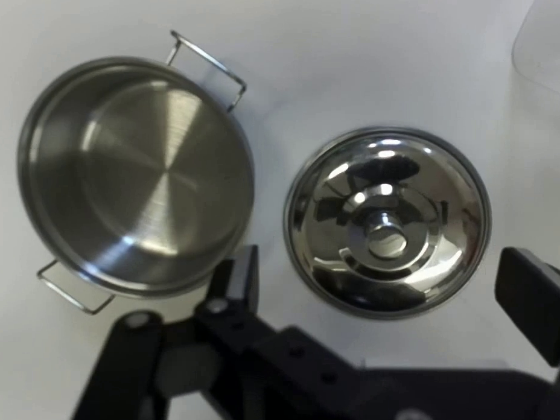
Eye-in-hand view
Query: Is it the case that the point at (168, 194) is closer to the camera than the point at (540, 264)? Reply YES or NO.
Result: NO
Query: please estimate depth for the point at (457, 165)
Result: 0.195 m
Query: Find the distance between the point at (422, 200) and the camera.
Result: 0.198 m
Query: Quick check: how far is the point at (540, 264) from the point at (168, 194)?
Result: 0.161 m
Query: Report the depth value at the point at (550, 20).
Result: 0.174 m
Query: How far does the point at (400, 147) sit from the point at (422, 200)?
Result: 0.026 m
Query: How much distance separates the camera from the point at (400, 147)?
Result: 0.197 m
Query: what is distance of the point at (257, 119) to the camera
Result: 0.207 m
